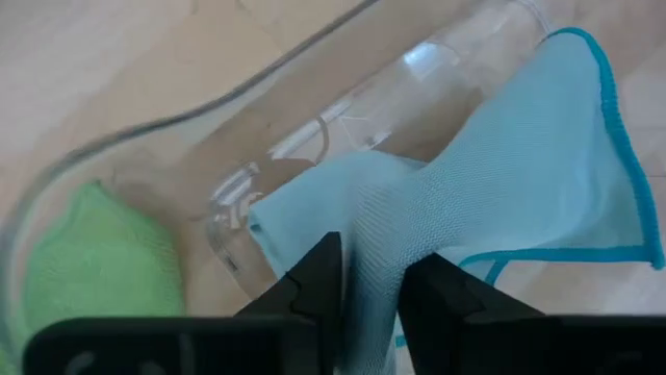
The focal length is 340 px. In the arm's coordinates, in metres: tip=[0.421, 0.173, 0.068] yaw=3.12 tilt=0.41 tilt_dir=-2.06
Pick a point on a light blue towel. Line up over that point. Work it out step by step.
Light blue towel: pixel (461, 203)
Where the gripper would land: (331, 229)
Offset right in the image ≈ 0.022 m
Offset up in the image ≈ 0.014 m
Image right, in the arm's axes = (cos(yaw), sin(yaw)) = (cos(3.12), sin(3.12)) = (-1.000, 0.022)
Image up, in the arm's axes = (-sin(yaw), cos(yaw)) = (-0.022, -1.000)
Move = offset right × image right + offset up × image up = 0.022 × (-1.000, 0.022) + 0.014 × (-0.022, -1.000) = (-0.022, -0.014) m
Target = tip + move = (0.421, 0.173) + (-0.022, -0.014) = (0.399, 0.159) m
Length of the move = √((-0.022)² + (-0.014)²) = 0.026 m
Lined up to begin with (within 0.02 m)? 0.026 ≥ 0.02, so no
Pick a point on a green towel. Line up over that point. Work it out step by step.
Green towel: pixel (102, 272)
Where the gripper would land: (331, 229)
Offset right in the image ≈ -0.104 m
Offset up in the image ≈ -0.015 m
Image right, in the arm's axes = (cos(yaw), sin(yaw)) = (cos(3.12), sin(3.12)) = (-1.000, 0.022)
Image up, in the arm's axes = (-sin(yaw), cos(yaw)) = (-0.022, -1.000)
Move = offset right × image right + offset up × image up = -0.104 × (-1.000, 0.022) + (-0.015) × (-0.022, -1.000) = (0.104, 0.013) m
Target = tip + move = (0.421, 0.173) + (0.104, 0.013) = (0.525, 0.186) m
Length of the move = √(0.104² + 0.013²) = 0.105 m
Lined up to begin with (within 0.02 m)? 0.105 ≥ 0.02, so no
